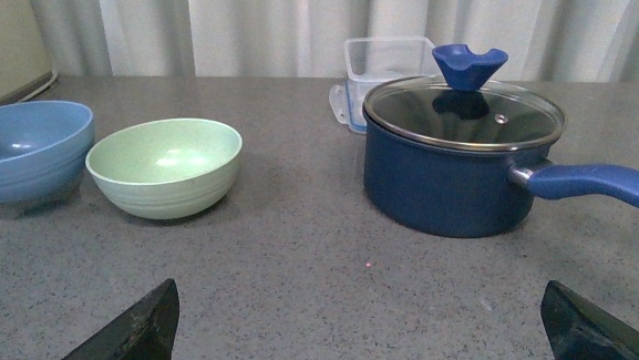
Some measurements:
Of the two objects the long blue handle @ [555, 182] and the green bowl @ [168, 167], which is at the smaller distance from the gripper's fingertips?
The long blue handle.

State whether the blue bowl @ [21, 158] lies to the right or left of the long blue handle as seen in the image.
Left.

